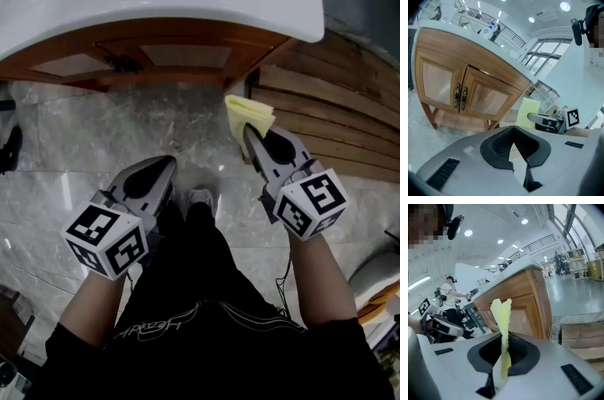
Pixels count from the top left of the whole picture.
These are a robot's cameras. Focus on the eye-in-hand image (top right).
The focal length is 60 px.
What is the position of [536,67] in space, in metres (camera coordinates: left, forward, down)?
(-1.855, 3.006, -1.885)

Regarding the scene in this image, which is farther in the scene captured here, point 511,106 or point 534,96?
point 534,96

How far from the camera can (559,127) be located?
0.415ft

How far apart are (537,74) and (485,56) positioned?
11.631 ft

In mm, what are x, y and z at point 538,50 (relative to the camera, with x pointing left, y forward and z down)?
(-2277, 3160, -3562)

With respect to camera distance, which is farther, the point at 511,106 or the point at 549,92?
the point at 549,92

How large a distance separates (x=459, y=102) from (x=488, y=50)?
250 mm

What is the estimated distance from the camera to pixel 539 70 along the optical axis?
2817mm

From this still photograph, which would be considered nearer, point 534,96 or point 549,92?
point 549,92

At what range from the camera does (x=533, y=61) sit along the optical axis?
3.36 meters

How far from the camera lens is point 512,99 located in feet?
1.05

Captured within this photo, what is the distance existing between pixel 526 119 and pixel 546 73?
3254 millimetres

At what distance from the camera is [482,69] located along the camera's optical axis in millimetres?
189

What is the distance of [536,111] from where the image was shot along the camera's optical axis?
0.654 feet

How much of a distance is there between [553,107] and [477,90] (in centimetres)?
212.6

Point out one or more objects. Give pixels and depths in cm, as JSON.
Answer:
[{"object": "cabinet", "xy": [465, 88], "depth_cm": 20.8}]

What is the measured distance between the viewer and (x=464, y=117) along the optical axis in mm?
512

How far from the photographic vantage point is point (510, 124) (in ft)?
2.38
